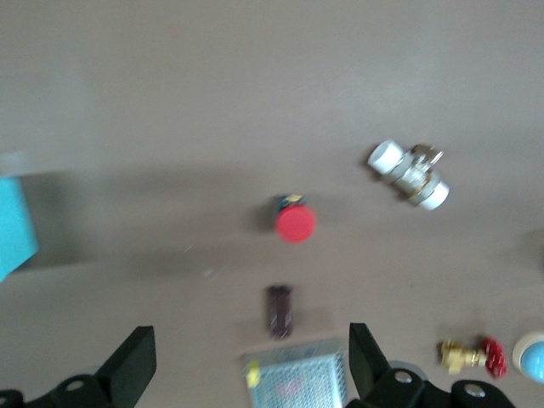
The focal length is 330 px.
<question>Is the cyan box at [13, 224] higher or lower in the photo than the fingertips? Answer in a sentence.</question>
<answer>In the photo, the cyan box at [13, 224] appears higher than the fingertips.</answer>
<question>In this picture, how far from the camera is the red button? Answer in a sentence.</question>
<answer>In camera coordinates, the red button has a depth of 329 mm.</answer>
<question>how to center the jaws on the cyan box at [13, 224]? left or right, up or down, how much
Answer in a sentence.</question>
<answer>For the TCP to aim directly at the cyan box, the required in-plane correction is 269 mm to the left and 28 mm up.</answer>
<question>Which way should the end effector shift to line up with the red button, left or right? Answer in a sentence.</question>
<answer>In this image, the red button sits on the gripper's right.</answer>
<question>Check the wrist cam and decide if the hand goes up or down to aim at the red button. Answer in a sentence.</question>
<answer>The gripper, to aim squarely at the red button, must move in the image up.</answer>
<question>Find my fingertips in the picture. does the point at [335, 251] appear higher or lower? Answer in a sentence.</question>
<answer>The point at [335, 251] is higher in the picture.</answer>
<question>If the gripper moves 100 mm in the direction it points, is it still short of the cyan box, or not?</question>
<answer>Yes.</answer>
